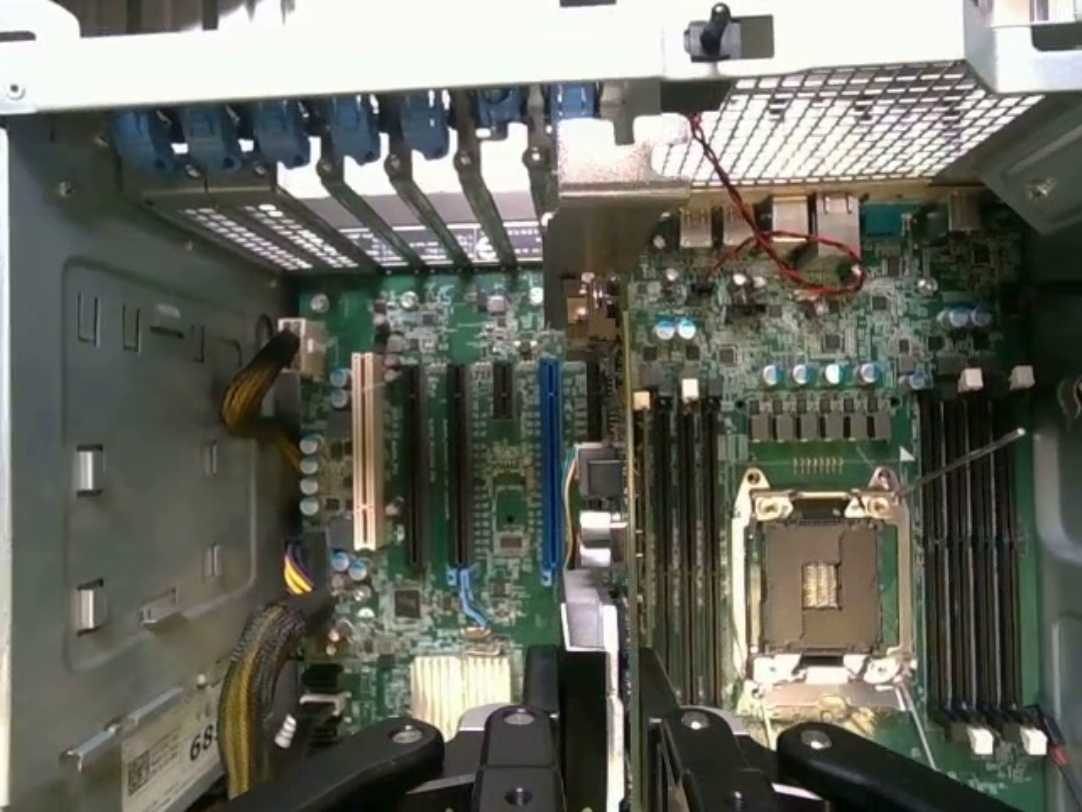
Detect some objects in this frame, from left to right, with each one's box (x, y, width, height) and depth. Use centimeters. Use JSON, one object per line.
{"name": "blue plastic clip", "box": [110, 110, 69, 64], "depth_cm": 18.4}
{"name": "blue plastic clip", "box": [179, 105, 64, 68], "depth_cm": 18.2}
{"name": "black yellow cable bundle", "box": [220, 330, 81, 139], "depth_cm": 23.9}
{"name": "blue plastic clip", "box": [252, 100, 59, 67], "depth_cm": 18.2}
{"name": "green computer motherboard", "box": [299, 205, 744, 605], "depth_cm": 30.2}
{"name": "blue plastic clip", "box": [321, 95, 61, 71], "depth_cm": 18.0}
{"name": "blue plastic clip", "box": [397, 91, 53, 70], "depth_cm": 17.9}
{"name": "black memory slot", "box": [401, 365, 30, 203], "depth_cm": 29.9}
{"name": "black memory slot", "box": [446, 364, 26, 204], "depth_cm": 29.7}
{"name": "blue plastic clip", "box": [473, 86, 53, 53], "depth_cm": 18.3}
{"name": "black expansion slot", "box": [492, 360, 22, 60], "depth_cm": 29.5}
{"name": "blue expansion slot", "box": [538, 359, 27, 226], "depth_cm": 29.7}
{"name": "blue plastic clip", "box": [549, 83, 49, 40], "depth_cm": 17.6}
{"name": "black memory slot", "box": [675, 404, 28, 298], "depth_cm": 29.0}
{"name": "black memory slot", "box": [920, 396, 32, 318], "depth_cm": 28.3}
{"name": "black memory slot", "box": [943, 399, 32, 320], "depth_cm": 28.1}
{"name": "black memory slot", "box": [967, 398, 32, 326], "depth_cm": 28.0}
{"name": "black memory slot", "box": [992, 401, 31, 309], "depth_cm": 28.1}

